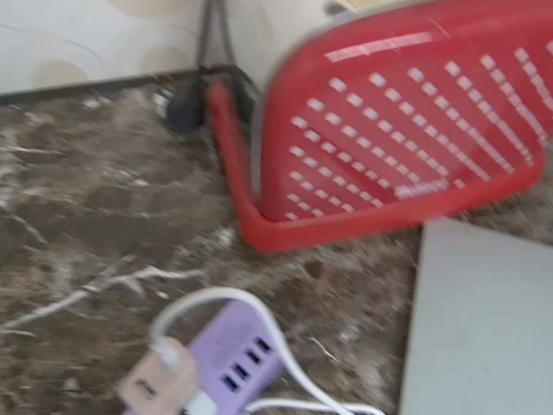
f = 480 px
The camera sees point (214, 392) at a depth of 31.6 centimetres.
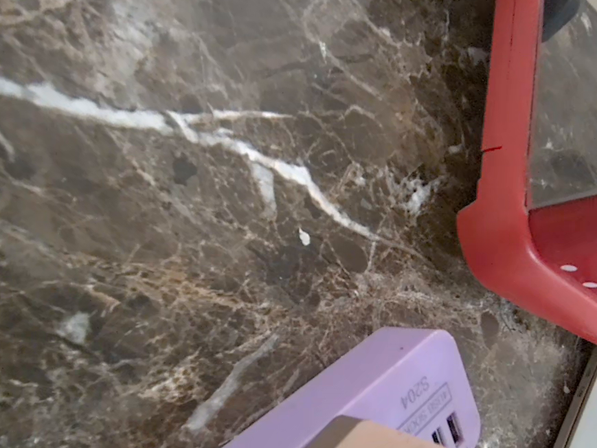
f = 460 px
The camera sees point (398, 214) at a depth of 20.6 centimetres.
